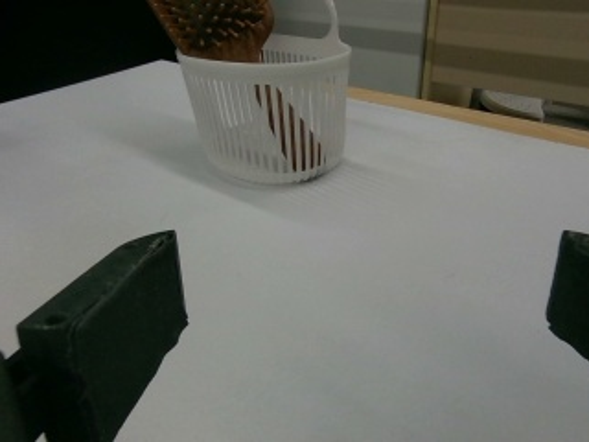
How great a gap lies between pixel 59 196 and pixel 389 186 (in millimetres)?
262

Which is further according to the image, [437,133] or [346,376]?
[437,133]

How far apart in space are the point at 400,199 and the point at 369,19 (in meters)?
1.384

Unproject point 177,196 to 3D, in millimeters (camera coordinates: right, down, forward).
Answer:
(-90, -19, 321)

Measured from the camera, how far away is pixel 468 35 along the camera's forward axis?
50.33 inches

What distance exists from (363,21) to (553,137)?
49.94 inches

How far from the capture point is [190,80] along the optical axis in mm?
303

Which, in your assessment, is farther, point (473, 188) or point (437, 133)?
point (437, 133)

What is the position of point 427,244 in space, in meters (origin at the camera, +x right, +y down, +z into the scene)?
(0.085, 0.015, 0.249)

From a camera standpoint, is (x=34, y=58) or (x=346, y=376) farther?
(x=34, y=58)

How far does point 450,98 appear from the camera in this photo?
64.80 inches

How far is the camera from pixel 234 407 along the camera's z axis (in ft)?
0.563

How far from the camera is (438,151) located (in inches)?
13.80

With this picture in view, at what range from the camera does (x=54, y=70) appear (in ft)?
2.488

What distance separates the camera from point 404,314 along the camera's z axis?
0.204m

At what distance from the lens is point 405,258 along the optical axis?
0.783 feet

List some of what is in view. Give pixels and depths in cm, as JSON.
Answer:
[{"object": "hairbrush", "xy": [216, 23], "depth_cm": 29.6}]

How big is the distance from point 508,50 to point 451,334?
4.402 feet
